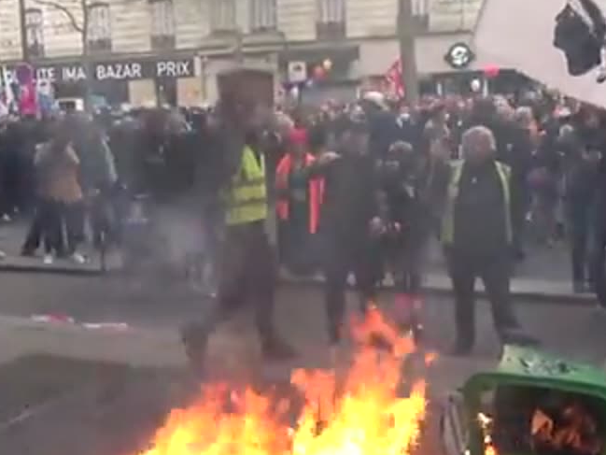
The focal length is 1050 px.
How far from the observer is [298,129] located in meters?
11.4

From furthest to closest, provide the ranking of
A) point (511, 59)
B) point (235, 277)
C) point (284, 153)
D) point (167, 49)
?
1. point (167, 49)
2. point (284, 153)
3. point (235, 277)
4. point (511, 59)

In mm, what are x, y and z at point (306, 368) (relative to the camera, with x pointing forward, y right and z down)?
(7120, 25, 958)

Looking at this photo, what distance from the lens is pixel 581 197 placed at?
9810 millimetres

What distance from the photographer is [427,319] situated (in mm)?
8975

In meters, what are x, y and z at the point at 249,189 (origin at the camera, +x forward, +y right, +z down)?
(7.34, -0.37, -0.27)

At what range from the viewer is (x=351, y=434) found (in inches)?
199

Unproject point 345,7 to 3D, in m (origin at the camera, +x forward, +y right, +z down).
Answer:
(32.61, 1.30, -6.82)

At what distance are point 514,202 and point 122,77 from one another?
28.2 m

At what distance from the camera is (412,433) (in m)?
5.22

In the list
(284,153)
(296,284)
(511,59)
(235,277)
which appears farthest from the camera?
(296,284)

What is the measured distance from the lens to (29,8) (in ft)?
128

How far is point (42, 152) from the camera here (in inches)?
482

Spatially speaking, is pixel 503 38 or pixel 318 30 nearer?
pixel 503 38

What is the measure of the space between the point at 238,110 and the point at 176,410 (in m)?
2.50

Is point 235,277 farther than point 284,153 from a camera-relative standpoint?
No

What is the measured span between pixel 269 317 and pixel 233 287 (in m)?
0.39

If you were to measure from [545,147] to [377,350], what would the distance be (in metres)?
5.47

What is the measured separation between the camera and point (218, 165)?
771 cm

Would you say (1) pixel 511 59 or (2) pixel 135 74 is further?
(2) pixel 135 74

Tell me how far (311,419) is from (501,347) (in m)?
2.59

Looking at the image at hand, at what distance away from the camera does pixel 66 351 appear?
7.87m

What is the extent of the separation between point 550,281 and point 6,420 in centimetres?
587
